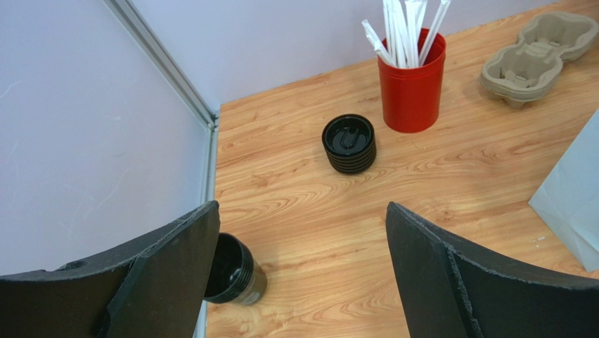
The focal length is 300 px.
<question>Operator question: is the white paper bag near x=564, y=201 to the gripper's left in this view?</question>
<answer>No.</answer>
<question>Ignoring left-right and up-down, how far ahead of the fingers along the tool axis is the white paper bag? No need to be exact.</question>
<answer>0.13 m.</answer>
